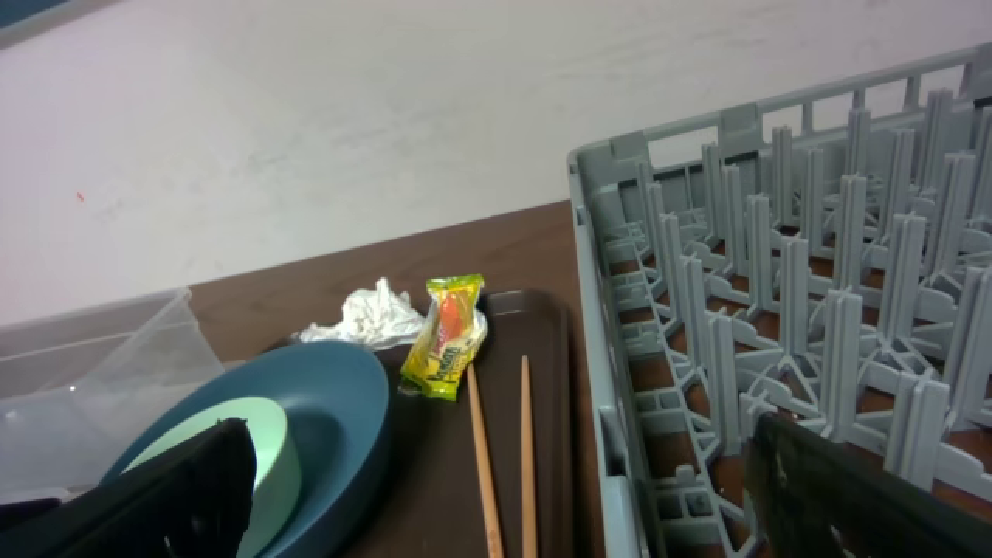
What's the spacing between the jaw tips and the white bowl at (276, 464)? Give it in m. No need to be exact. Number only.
0.24
